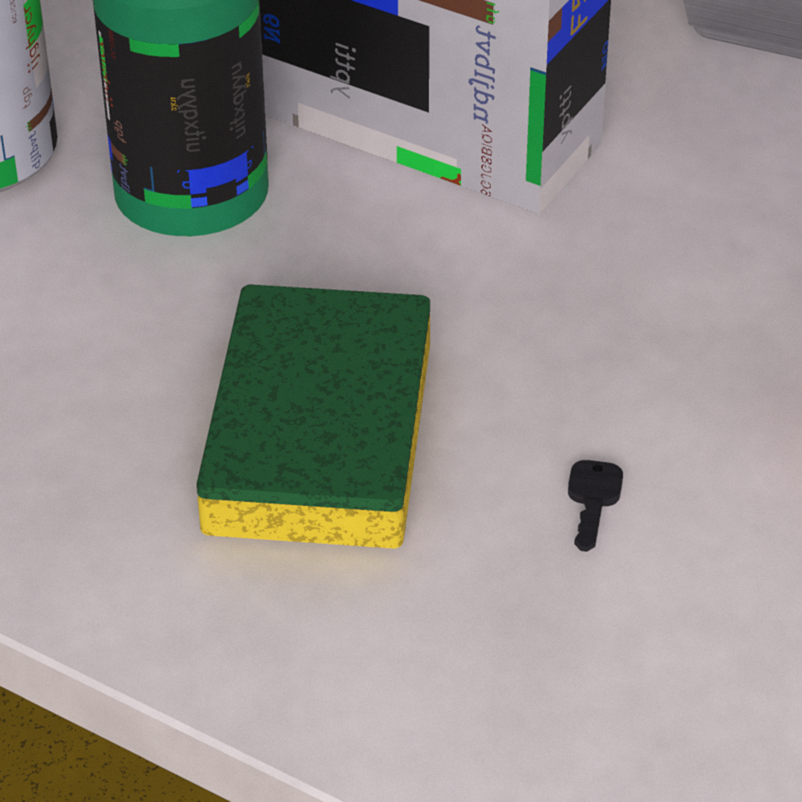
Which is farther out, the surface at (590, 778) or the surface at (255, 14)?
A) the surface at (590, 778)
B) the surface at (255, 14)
B) the surface at (255, 14)
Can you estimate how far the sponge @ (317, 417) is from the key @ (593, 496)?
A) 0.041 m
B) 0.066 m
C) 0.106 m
C) 0.106 m
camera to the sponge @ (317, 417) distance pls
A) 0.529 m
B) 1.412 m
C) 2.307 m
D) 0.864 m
D) 0.864 m
